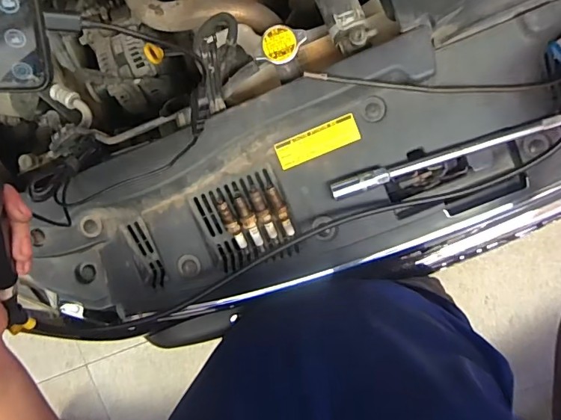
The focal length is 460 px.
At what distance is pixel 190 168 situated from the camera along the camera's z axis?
1.714ft

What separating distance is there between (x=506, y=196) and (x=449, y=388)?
33.1 centimetres

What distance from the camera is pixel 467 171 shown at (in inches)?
20.94

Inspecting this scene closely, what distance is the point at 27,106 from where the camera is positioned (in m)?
0.77

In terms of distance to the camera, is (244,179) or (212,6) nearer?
(244,179)

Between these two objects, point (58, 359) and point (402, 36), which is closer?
point (402, 36)

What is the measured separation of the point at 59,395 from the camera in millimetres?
1697

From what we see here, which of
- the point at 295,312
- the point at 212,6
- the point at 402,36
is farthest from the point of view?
the point at 212,6

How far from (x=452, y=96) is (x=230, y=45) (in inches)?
10.64

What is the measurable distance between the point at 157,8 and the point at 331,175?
42.5cm

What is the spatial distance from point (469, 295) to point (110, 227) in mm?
1416

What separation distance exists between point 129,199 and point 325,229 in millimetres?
234

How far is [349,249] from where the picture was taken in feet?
1.79

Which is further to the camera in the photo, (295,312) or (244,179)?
(244,179)

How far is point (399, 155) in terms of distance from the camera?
0.53 m

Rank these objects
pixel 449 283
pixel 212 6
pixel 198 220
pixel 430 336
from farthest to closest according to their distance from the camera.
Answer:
pixel 449 283, pixel 212 6, pixel 198 220, pixel 430 336

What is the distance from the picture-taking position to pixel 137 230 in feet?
1.83

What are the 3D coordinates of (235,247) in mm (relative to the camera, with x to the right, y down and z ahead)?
(-56, 47, 566)

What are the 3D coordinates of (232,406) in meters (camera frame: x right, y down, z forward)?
(-0.035, 0.141, 0.328)

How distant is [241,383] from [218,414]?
0.03 metres

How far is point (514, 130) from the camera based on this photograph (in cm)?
51.6

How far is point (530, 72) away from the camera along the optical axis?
0.51 m

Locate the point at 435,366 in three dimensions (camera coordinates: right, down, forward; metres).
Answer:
(0.110, 0.111, 0.322)
